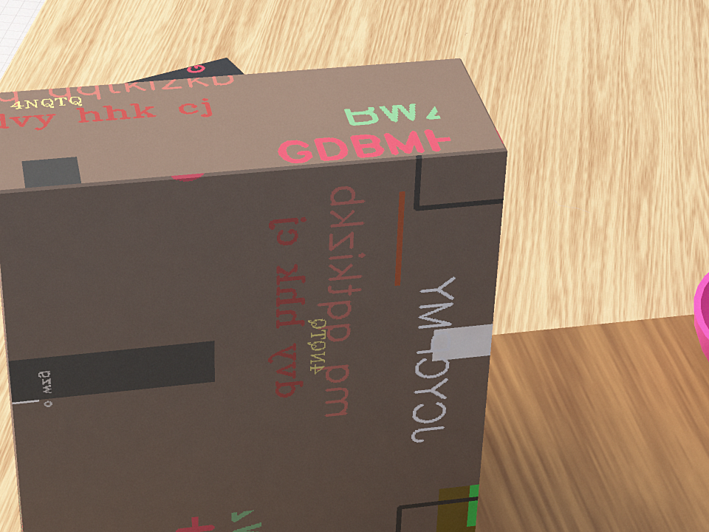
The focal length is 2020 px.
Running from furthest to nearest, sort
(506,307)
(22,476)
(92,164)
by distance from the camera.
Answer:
(506,307)
(22,476)
(92,164)

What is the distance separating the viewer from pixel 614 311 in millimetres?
918

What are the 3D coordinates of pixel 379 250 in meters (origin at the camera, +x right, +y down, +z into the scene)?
(0.008, -0.005, 0.652)

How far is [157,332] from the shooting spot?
65.3 cm

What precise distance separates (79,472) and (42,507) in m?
0.019

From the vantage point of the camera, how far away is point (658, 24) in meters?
1.148

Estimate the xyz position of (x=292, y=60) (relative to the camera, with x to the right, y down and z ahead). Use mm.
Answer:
(-34, -112, 1101)

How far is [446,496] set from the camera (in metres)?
0.719

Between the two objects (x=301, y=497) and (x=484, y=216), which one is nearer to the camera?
(x=484, y=216)

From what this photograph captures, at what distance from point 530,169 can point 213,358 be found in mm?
386

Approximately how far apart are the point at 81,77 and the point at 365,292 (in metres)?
0.457

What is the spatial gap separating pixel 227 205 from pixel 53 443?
0.106m

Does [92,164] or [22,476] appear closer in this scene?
[92,164]

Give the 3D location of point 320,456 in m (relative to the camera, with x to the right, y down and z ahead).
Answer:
(-0.012, 0.066, 0.697)

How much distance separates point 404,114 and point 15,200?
13.0cm

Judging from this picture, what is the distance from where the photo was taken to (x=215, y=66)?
2.586ft

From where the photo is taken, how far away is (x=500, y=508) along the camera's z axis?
80.5cm

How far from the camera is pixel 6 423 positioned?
33.09 inches

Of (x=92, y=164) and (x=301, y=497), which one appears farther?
(x=301, y=497)

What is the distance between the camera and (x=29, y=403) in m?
0.658

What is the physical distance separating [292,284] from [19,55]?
48.7 centimetres

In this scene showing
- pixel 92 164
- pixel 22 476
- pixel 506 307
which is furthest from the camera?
pixel 506 307

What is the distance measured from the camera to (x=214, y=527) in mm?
705
